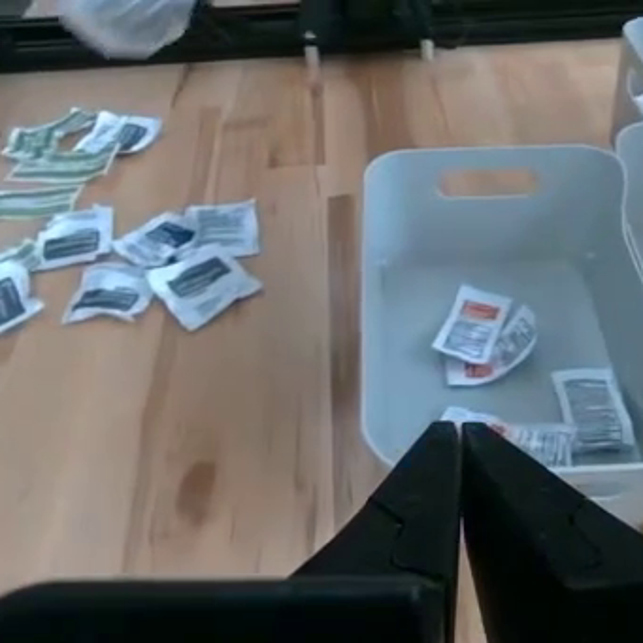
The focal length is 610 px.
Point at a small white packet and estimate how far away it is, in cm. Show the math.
Location: (200, 283)
Opposite edges: (166, 304), (235, 261)
Span in the image = √((235 − 166)² + (304 − 261)²) = 81 px
Actual span ≈ 5.0 cm
Depth = focal length × actual span / span in the image = 610 × 5.0 / 81 = 37.7 cm
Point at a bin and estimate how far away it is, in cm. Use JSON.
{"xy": [532, 246], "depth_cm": 37.5}
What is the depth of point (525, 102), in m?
0.518
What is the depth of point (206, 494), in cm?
28.9
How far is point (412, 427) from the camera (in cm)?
30.8
